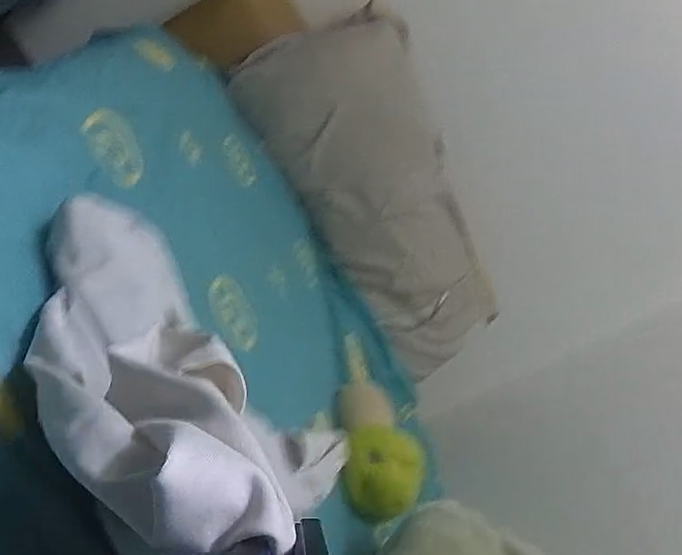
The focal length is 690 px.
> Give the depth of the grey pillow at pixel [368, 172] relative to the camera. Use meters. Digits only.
1.161
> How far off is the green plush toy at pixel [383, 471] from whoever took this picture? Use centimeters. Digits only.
77.4
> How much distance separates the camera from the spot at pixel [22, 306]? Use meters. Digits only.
0.344
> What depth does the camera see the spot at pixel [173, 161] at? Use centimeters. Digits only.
69.8
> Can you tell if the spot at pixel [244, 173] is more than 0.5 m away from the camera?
Yes
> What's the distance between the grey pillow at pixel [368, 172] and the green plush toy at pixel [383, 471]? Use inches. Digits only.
21.9
